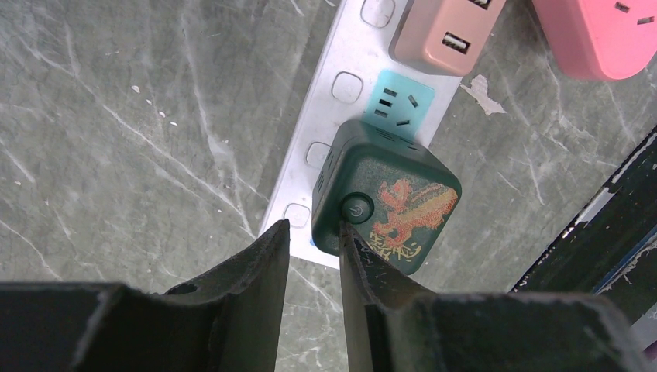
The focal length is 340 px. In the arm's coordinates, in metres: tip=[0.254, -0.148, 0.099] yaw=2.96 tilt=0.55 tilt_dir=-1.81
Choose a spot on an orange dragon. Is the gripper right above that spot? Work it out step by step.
Orange dragon: at (418, 208)
Spot straight below the gripper: (314, 221)
Gap right in the image: about 0.047 m
Gap up in the image: about 0.009 m
Image right, in the arm's axes = (cos(yaw), sin(yaw)) = (cos(2.96), sin(2.96)) = (-0.984, 0.181)
Image up, in the arm's axes = (-sin(yaw), cos(yaw)) = (-0.181, -0.984)
Move = gap right * image right + gap up * image up = 0.047 * (-0.984, 0.181) + 0.009 * (-0.181, -0.984) = (-0.048, 0.000) m
Goal = tip + move = (0.254, -0.148) + (-0.048, 0.000) = (0.206, -0.148) m
Distance to move = sqrt((-0.048)^2 + 0.000^2) = 0.048 m
Lined up (within 0.02 m)? 0.048 >= 0.02, so no
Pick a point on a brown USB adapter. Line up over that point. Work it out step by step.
Brown USB adapter: at (445, 27)
Spot straight below the gripper: (314, 221)
Gap right in the image: about 0.053 m
Gap up in the image: about 0.084 m
Image right, in the arm's axes = (cos(yaw), sin(yaw)) = (cos(2.96), sin(2.96)) = (-0.984, 0.181)
Image up, in the arm's axes = (-sin(yaw), cos(yaw)) = (-0.181, -0.984)
Move = gap right * image right + gap up * image up = 0.053 * (-0.984, 0.181) + 0.084 * (-0.181, -0.984) = (-0.067, -0.073) m
Goal = tip + move = (0.254, -0.148) + (-0.067, -0.073) = (0.187, -0.221) m
Distance to move = sqrt((-0.067)^2 + (-0.073)^2) = 0.099 m
Lined up before the move (within 0.02 m)? 0.099 >= 0.02, so no
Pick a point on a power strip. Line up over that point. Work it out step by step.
Power strip: at (354, 58)
Spot straight below the gripper: (314, 221)
Gap right in the image: about 0.021 m
Gap up in the image: about 0.073 m
Image right, in the arm's axes = (cos(yaw), sin(yaw)) = (cos(2.96), sin(2.96)) = (-0.984, 0.181)
Image up, in the arm's axes = (-sin(yaw), cos(yaw)) = (-0.181, -0.984)
Move = gap right * image right + gap up * image up = 0.021 * (-0.984, 0.181) + 0.073 * (-0.181, -0.984) = (-0.034, -0.068) m
Goal = tip + move = (0.254, -0.148) + (-0.034, -0.068) = (0.220, -0.216) m
Distance to move = sqrt((-0.034)^2 + (-0.068)^2) = 0.076 m
Lined up before the move (within 0.02 m)? 0.076 >= 0.02, so no
